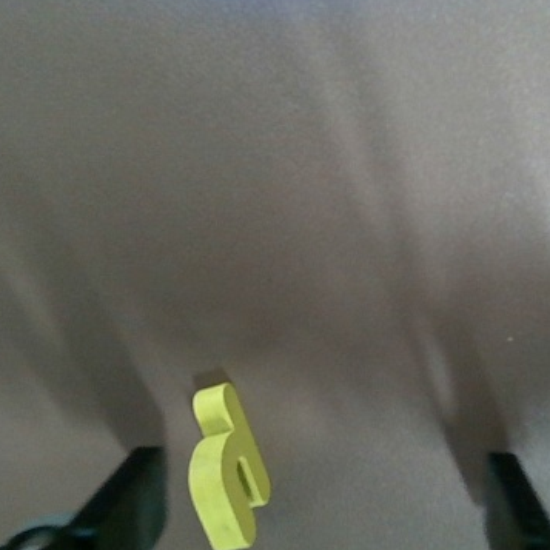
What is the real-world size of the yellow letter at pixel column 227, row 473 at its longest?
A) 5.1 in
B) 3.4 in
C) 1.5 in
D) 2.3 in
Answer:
C
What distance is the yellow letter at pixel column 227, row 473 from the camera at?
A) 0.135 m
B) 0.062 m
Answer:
A
